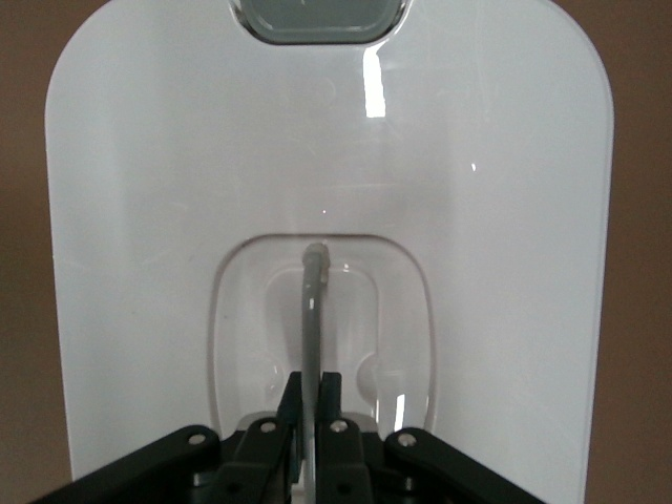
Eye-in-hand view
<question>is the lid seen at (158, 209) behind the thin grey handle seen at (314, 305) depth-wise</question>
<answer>Yes</answer>
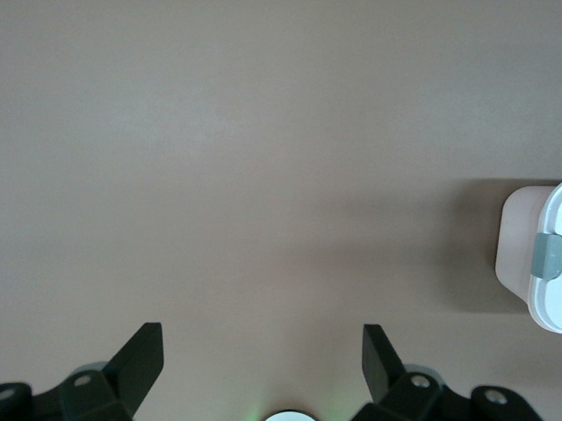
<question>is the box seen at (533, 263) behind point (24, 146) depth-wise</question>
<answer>No</answer>
